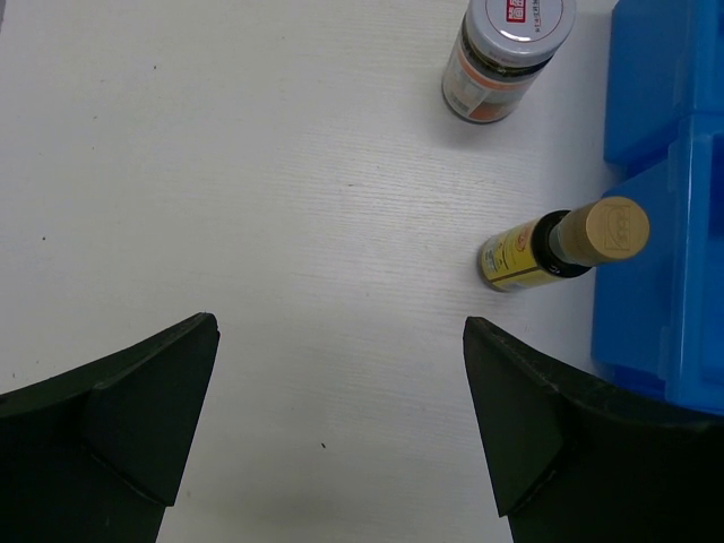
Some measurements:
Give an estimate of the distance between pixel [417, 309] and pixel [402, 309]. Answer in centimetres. Looks like 1.2 centimetres.
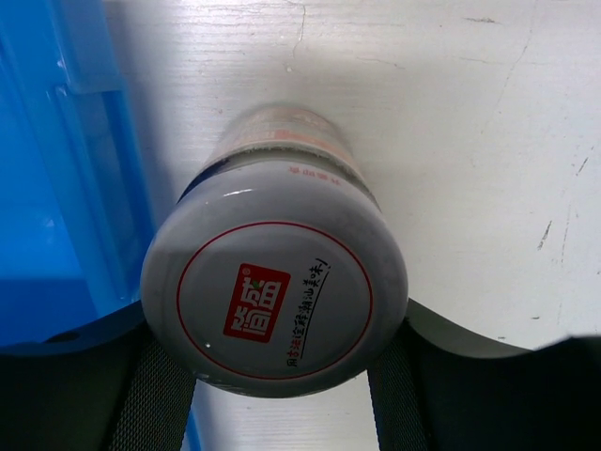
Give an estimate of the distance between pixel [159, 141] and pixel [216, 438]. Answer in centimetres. Looks like 21.1 centimetres.
